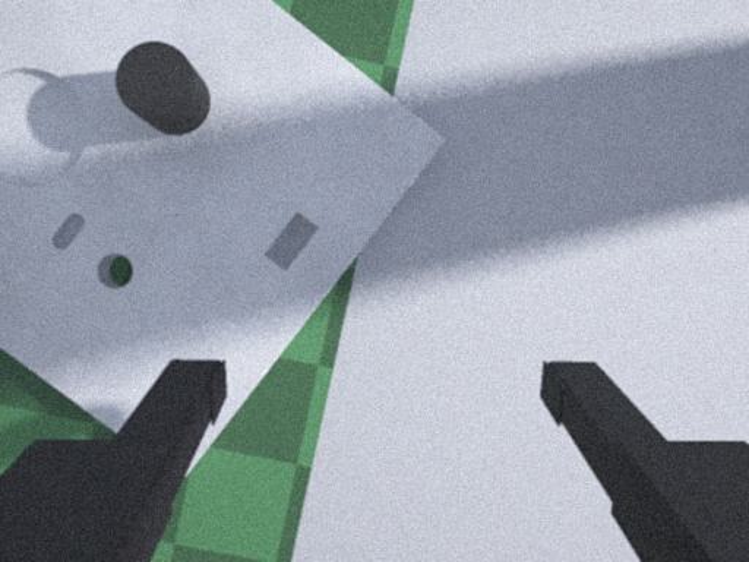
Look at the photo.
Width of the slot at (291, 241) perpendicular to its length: 12 mm
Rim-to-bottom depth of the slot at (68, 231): 7 mm
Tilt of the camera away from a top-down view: 3°
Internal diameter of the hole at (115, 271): 15 mm
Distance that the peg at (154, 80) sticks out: 29 mm
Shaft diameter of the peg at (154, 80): 29 mm
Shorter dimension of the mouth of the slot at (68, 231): 8 mm
